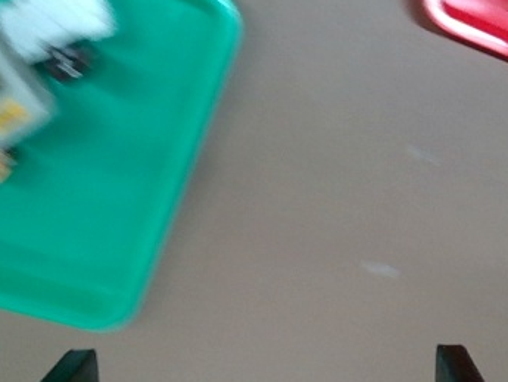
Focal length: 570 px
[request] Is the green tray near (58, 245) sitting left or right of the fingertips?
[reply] left
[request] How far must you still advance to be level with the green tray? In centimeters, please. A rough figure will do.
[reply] 35
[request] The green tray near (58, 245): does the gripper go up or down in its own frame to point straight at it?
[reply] down
